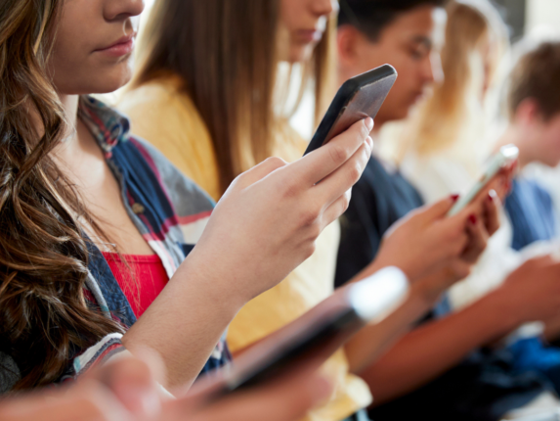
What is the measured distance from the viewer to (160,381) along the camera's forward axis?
0.49 meters

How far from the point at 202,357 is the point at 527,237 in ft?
5.57

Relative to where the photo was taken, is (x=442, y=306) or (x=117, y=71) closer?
(x=117, y=71)

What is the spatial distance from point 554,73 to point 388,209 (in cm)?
99

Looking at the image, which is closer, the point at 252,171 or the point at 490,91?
the point at 252,171

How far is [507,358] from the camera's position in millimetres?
1550

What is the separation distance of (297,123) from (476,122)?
0.91 m

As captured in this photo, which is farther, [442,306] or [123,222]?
[442,306]

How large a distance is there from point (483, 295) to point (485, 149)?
84 cm

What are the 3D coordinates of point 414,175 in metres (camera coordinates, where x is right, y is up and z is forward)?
(0.39, 0.10, 1.76)

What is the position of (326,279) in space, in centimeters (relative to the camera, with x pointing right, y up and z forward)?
(8, -12, 104)

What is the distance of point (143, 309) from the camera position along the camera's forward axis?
64 cm

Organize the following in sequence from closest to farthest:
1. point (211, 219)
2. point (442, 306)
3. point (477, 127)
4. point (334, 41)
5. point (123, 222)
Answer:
point (211, 219)
point (123, 222)
point (334, 41)
point (442, 306)
point (477, 127)

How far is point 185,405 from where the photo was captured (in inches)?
11.7

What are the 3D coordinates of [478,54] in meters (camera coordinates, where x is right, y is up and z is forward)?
(0.61, 0.48, 1.90)

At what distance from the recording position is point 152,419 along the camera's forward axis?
280mm

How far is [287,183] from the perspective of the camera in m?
0.51

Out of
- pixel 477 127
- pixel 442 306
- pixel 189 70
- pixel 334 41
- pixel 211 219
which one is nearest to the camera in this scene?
pixel 211 219

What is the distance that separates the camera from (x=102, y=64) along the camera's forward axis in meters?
0.59

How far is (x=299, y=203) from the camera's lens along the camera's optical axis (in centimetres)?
52

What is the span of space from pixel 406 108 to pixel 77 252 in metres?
1.00

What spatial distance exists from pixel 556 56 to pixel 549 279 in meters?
0.95

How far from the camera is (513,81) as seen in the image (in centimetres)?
206
